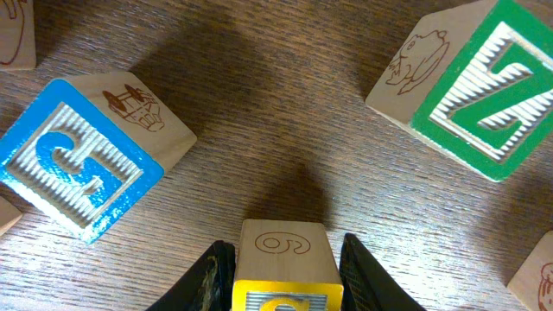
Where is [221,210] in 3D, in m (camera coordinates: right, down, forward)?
(-0.020, 0.020, 0.101)

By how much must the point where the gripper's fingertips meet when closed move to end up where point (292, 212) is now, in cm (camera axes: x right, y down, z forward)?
(0.7, -1.3, 0.7)

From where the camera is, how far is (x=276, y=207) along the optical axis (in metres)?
0.101

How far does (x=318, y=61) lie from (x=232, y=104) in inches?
1.18

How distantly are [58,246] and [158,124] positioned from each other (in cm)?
7.3

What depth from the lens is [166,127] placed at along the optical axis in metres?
0.078

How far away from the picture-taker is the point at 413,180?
0.099 metres

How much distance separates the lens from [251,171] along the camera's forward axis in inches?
3.80

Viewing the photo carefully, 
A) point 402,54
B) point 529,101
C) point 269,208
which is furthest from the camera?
point 269,208

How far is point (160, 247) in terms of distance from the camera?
0.348 feet

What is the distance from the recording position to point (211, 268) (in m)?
0.079

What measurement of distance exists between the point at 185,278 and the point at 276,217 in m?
0.040

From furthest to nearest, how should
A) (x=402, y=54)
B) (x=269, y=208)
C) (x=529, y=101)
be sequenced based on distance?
(x=269, y=208) → (x=402, y=54) → (x=529, y=101)

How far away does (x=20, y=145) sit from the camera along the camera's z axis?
61mm

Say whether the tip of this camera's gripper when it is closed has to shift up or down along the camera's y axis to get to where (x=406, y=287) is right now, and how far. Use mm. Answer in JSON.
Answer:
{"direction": "down", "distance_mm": 20}

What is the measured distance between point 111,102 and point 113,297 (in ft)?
0.296

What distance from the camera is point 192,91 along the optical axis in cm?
8.8

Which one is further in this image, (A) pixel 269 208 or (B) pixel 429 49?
(A) pixel 269 208

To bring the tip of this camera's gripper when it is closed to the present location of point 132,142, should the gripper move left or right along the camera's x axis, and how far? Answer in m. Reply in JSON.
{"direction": "left", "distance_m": 0.031}

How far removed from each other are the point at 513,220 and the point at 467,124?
0.072 meters

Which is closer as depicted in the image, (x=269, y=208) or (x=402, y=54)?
(x=402, y=54)

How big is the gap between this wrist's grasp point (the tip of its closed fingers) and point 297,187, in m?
0.024

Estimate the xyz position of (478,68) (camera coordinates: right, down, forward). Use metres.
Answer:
(0.041, -0.018, 0.057)

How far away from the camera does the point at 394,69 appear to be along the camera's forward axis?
0.080 m

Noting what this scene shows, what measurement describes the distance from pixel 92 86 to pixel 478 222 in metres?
0.131

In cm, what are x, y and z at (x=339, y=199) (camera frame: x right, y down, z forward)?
(2.2, 1.6, 10.1)
